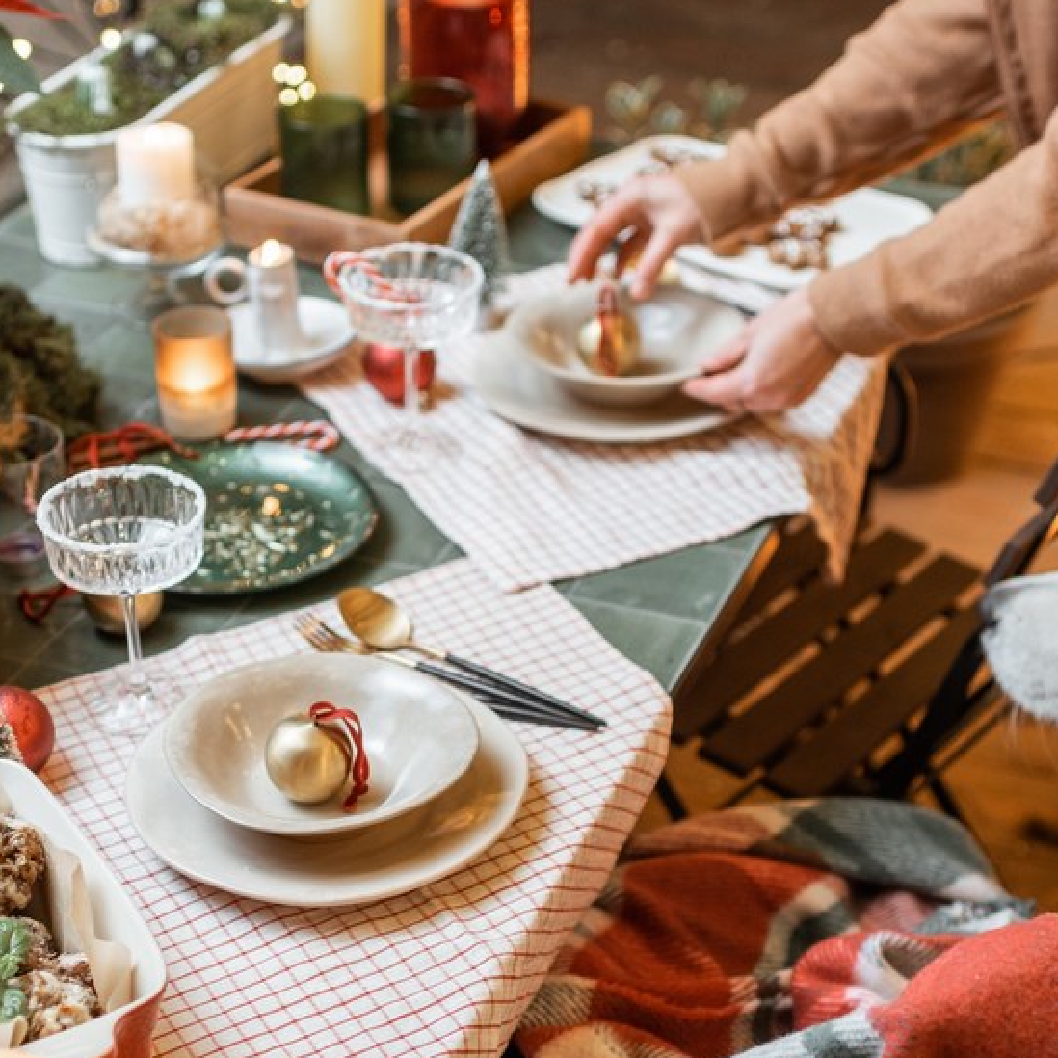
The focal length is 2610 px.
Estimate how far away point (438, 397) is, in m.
2.269
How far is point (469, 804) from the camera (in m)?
1.737
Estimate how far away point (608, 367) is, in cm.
226.3
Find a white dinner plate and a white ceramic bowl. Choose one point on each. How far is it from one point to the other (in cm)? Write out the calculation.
White dinner plate: at (334, 856), depth ≈ 169.7 cm
White ceramic bowl: at (282, 690), depth ≈ 179.7 cm
Difference across the image ≈ 10.7 cm
Depth difference = 179.7 - 169.7 = 10.0 cm
Distance = √(difference across the image² + depth difference²) = √(10.7² + 10.0²) = 14.6 cm
